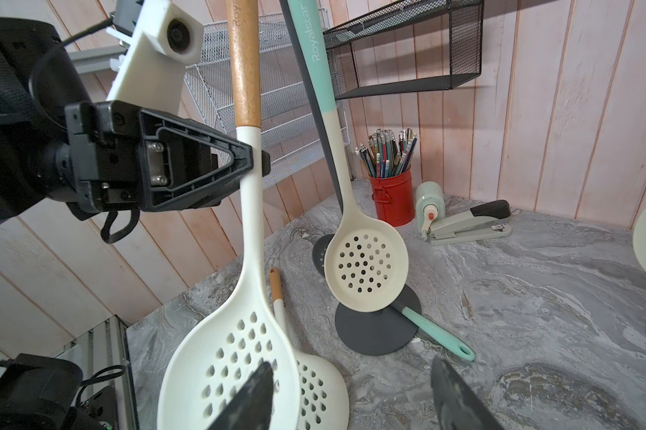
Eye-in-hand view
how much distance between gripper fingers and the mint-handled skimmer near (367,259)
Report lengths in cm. 22.4
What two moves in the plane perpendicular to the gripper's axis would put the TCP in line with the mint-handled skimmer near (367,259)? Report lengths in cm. right 1.1; down 8.6
